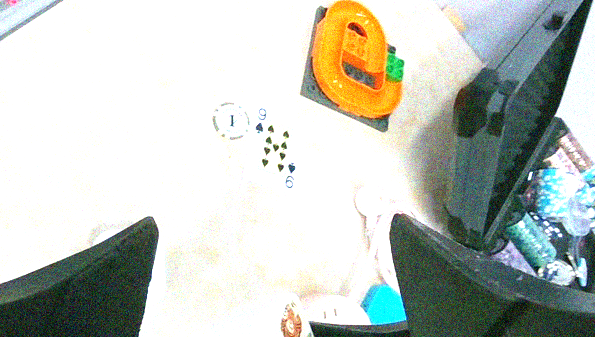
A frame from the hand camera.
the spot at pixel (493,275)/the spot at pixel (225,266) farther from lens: the spot at pixel (225,266)
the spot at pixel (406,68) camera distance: 56.1 cm
